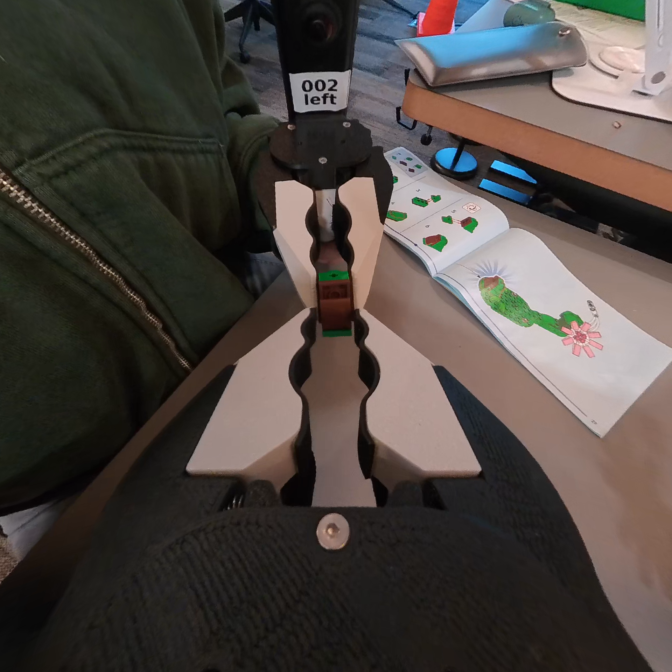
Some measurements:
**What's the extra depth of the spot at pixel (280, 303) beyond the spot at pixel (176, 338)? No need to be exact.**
Seen from the camera, the spot at pixel (280, 303) lies further off than the spot at pixel (176, 338) by about 6 cm.

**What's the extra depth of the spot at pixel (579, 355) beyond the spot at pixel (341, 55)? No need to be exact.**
Seen from the camera, the spot at pixel (579, 355) lies further off than the spot at pixel (341, 55) by about 9 cm.

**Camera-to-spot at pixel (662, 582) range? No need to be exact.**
The camera sees the spot at pixel (662, 582) at a depth of 19 cm.

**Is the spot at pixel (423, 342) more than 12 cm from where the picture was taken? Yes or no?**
Yes.

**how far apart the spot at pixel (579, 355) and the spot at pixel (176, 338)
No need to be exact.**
The distance separating the spot at pixel (579, 355) and the spot at pixel (176, 338) is roughly 35 cm.

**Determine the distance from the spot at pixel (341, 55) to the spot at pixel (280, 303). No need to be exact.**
Straight-line distance, the spot at pixel (341, 55) to the spot at pixel (280, 303): 18 cm.

